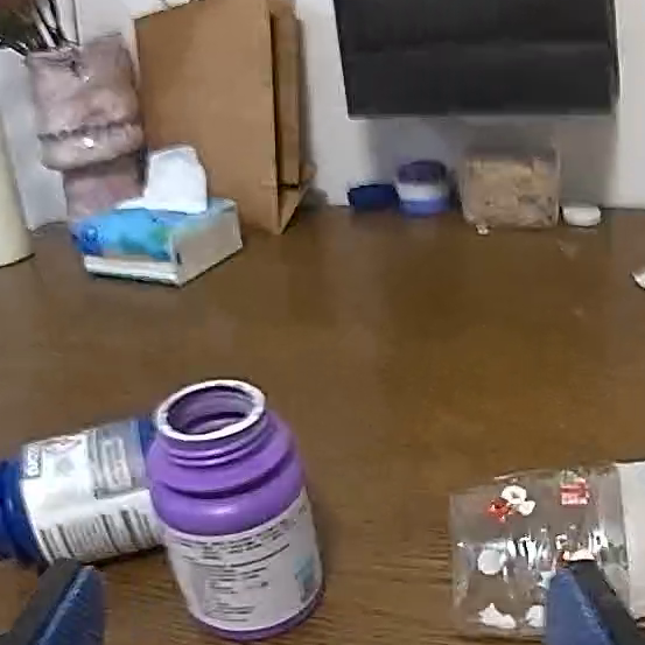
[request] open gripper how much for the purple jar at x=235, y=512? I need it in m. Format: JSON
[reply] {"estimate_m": 0.056}
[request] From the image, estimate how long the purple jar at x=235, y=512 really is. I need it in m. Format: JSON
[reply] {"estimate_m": 0.108}
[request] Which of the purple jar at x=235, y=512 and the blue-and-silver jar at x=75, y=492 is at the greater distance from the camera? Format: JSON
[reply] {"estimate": "blue-and-silver jar"}
